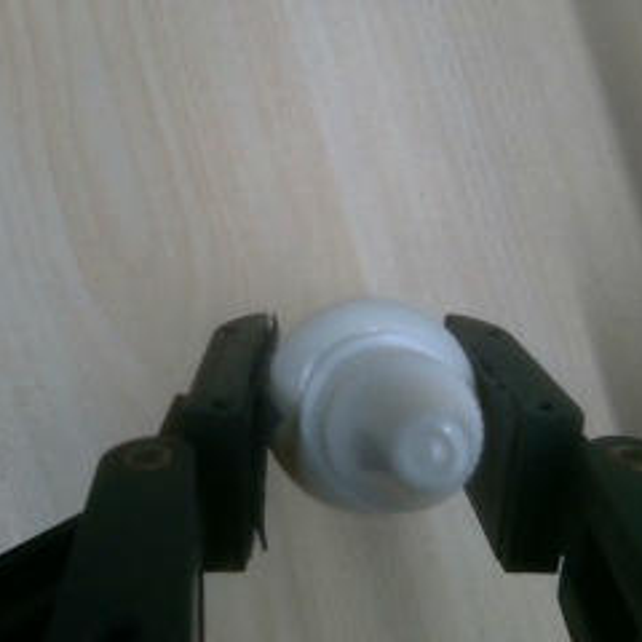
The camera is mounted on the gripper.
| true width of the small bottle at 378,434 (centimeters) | 2.7 |
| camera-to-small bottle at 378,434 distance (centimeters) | 7.2 |
